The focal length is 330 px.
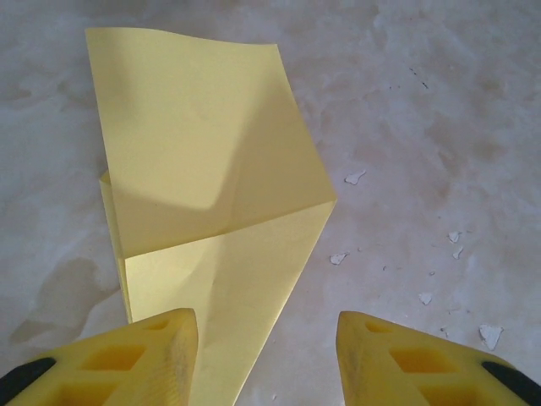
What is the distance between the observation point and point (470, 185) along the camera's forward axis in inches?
8.85

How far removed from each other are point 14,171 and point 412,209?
214mm

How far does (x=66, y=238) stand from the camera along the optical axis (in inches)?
5.81

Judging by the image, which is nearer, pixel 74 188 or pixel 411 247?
pixel 74 188

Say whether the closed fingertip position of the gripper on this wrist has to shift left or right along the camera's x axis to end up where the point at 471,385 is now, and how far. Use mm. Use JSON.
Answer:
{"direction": "right", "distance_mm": 35}

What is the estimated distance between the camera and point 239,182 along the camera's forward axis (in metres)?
0.16

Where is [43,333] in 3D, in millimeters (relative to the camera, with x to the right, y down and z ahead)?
(-89, 51, 132)

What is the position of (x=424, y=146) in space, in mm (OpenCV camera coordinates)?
(110, -41, 227)

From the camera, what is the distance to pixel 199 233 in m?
0.14

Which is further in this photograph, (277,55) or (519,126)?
(519,126)

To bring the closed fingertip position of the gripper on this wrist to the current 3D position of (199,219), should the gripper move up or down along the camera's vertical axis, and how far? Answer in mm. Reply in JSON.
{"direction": "up", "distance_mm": 28}

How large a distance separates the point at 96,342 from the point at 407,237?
0.569ft

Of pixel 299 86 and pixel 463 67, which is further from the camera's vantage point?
pixel 463 67

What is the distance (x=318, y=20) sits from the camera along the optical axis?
249 millimetres

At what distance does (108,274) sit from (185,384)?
0.08 metres

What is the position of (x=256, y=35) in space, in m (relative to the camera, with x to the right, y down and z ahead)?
(-0.006, -0.117, 0.227)

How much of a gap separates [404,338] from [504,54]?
33.8cm

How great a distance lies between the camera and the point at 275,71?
0.19 meters

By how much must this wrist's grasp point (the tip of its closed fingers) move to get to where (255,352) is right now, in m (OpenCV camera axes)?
(-0.005, 0.028, 0.048)

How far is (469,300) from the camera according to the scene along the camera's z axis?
189 mm

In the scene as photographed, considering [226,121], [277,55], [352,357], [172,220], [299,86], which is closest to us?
[352,357]

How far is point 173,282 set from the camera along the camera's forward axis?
0.14m

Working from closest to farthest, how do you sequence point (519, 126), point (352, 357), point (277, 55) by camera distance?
point (352, 357) < point (277, 55) < point (519, 126)

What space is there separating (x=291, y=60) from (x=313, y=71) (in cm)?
1.7

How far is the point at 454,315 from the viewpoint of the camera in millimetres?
183

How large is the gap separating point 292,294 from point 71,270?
0.332ft

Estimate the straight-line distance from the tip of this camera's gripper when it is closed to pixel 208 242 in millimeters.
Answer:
59
